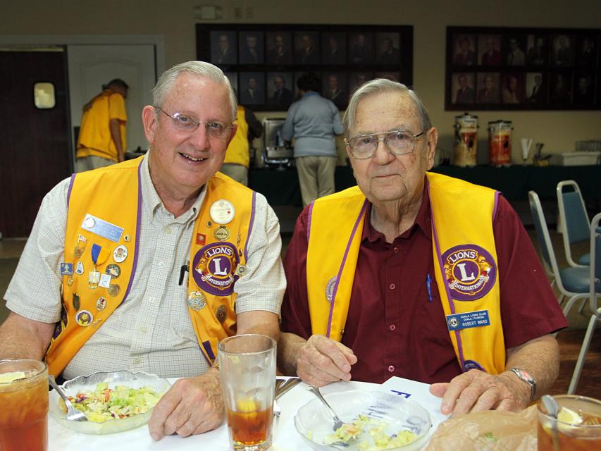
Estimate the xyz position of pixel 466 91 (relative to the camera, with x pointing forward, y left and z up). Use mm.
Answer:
(8002, -2255, 1828)

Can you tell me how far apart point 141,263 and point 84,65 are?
634 centimetres

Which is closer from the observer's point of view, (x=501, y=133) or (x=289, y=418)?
(x=289, y=418)

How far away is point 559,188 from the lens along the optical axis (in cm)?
360

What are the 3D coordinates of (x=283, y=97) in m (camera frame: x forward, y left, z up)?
(7.69, 0.22, 1.68)

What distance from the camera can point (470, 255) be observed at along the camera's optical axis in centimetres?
162

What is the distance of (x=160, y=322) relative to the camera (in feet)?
5.33

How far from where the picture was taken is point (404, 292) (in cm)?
165

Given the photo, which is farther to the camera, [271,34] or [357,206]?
[271,34]

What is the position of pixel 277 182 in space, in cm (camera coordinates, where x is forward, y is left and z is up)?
(685, 26, 50)

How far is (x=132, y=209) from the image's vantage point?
1.70 meters

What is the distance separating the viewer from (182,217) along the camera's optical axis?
1.72 m

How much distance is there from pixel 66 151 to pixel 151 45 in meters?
1.72

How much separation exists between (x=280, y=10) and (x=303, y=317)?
6490mm

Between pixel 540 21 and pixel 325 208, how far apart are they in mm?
7496

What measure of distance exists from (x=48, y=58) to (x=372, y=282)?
269 inches

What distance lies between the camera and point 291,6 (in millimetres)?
7530

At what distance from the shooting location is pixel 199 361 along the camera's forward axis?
1.65m

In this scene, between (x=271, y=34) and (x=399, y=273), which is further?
(x=271, y=34)

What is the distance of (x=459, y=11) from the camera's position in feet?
25.7

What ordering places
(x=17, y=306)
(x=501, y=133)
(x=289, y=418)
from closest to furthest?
(x=289, y=418) → (x=17, y=306) → (x=501, y=133)

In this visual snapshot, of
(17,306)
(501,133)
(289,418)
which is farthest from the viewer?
(501,133)

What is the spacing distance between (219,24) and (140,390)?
6885 mm
